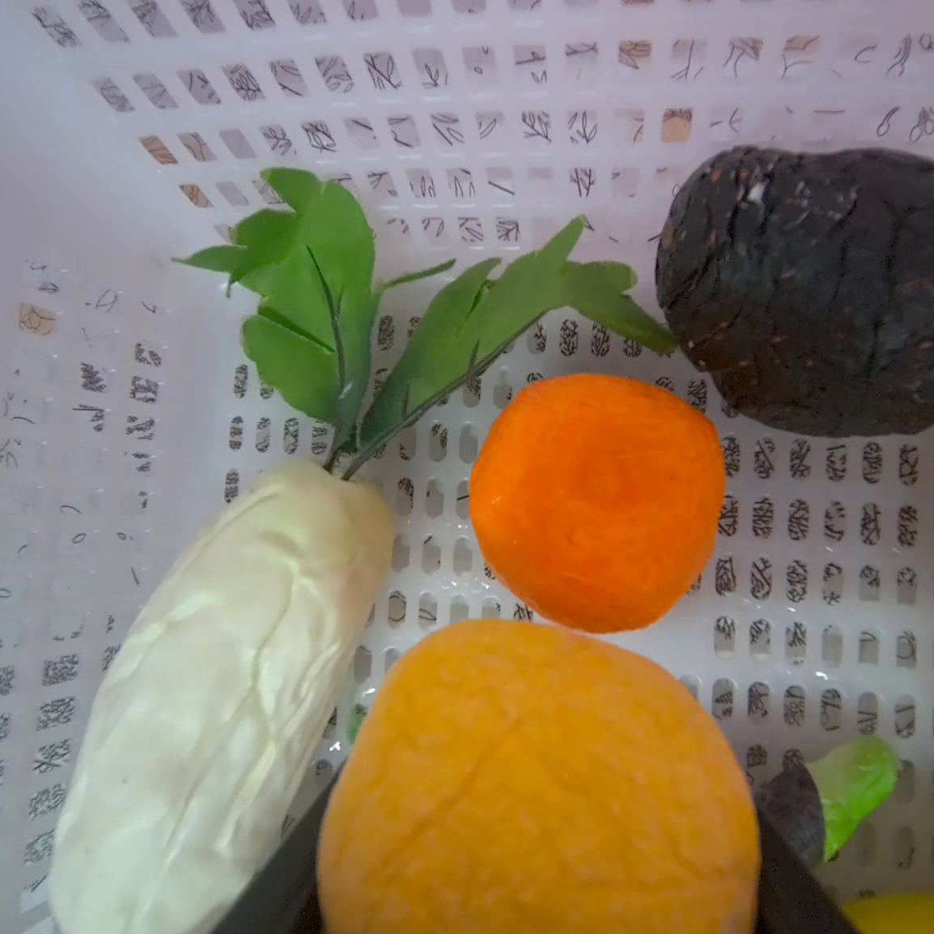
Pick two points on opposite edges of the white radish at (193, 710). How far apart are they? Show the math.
Physical size: about 5.1 cm
Opposite edges: (105, 675), (312, 758)
Size in the image = sqrt((312 - 105)^2 + (758 - 675)^2) = 223 px
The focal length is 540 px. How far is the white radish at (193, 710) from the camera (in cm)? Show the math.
Depth = focal length * physical size / size in the image = 540 * 5.1 / 223 = 12.3 cm
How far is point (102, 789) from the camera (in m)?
0.12
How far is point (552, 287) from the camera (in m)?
0.14
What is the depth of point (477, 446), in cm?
16.6
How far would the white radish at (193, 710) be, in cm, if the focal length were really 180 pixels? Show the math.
Depth = focal length * physical size / size in the image = 180 * 5.1 / 223 = 4.1 cm
